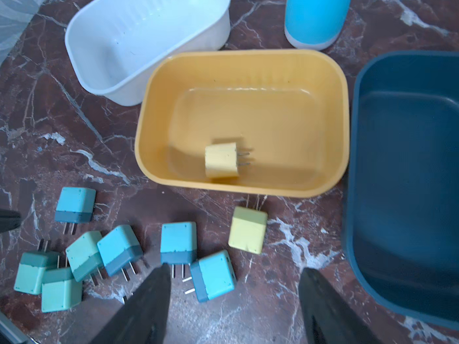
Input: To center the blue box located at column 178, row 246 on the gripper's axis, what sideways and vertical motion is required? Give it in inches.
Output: 2.7 inches left, 5.2 inches down
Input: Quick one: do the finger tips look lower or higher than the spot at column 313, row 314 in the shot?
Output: higher
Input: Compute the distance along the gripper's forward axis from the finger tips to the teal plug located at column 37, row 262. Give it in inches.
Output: around 5.5 inches
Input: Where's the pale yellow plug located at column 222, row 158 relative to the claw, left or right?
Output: left
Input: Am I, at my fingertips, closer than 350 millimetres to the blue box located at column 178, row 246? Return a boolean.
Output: true
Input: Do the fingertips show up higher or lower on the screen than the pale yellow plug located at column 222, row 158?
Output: lower
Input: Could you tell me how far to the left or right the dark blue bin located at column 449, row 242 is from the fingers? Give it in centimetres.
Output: 23.8 centimetres right
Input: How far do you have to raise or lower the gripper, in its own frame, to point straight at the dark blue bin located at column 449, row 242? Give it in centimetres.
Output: 10.6 centimetres down
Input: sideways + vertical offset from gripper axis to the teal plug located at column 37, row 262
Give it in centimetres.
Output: 26.5 centimetres left, 17.0 centimetres down
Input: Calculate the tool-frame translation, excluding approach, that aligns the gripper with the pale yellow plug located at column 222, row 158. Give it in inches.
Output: 0.7 inches left, 1.9 inches down
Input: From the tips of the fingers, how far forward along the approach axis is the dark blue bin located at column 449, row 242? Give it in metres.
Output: around 0.115 metres
